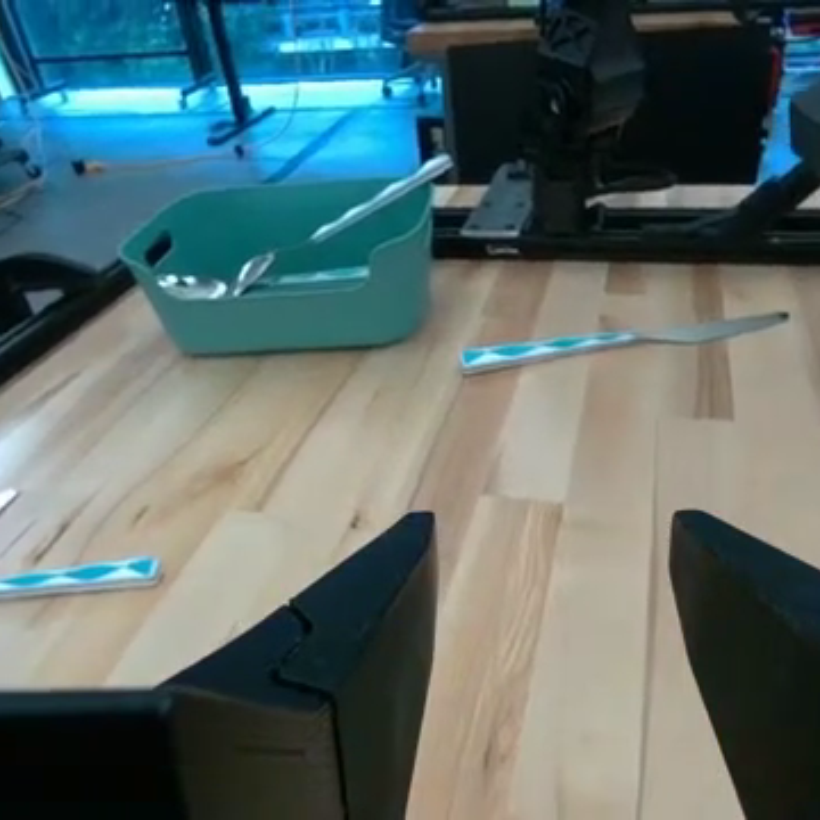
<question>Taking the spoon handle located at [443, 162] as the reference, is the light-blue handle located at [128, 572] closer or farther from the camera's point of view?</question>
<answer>closer</answer>
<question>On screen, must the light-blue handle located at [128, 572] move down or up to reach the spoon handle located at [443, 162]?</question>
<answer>up</answer>
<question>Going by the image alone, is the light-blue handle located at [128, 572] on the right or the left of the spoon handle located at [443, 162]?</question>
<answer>left</answer>
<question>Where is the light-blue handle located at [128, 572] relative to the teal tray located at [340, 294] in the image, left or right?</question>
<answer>left</answer>
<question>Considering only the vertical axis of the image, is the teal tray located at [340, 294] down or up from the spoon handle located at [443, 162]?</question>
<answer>down</answer>
